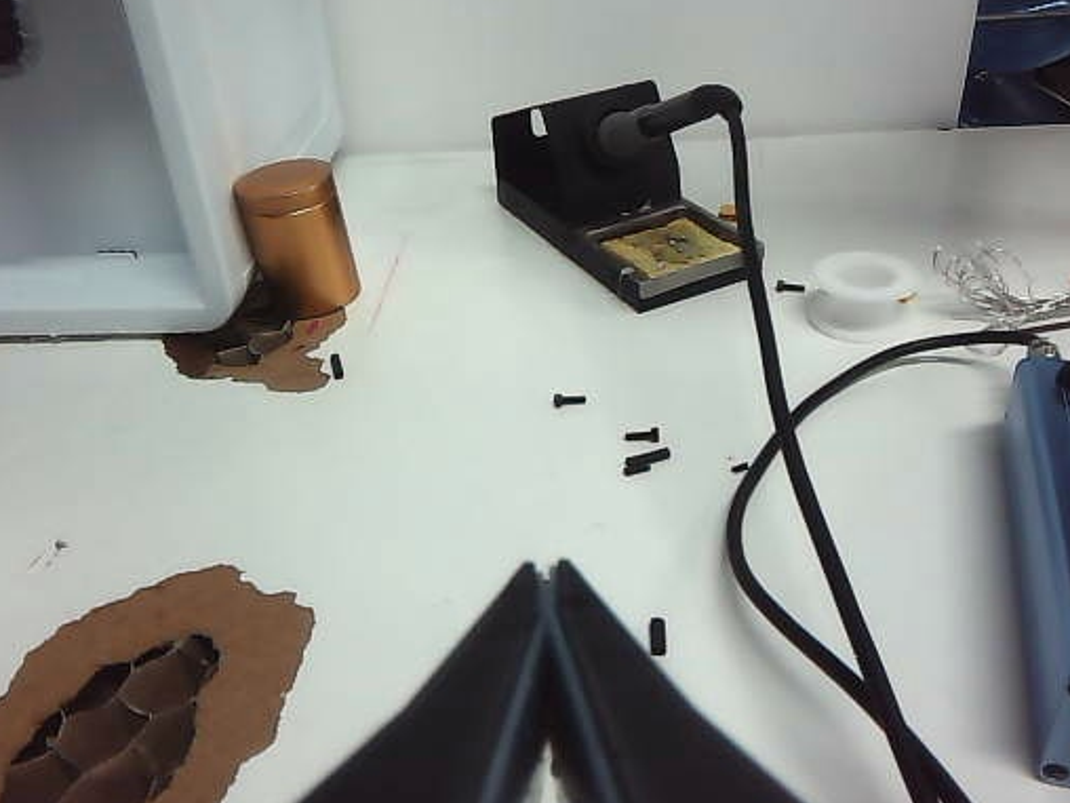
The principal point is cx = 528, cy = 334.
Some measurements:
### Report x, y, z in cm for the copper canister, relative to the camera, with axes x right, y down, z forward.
-11.3, -6.4, 45.3

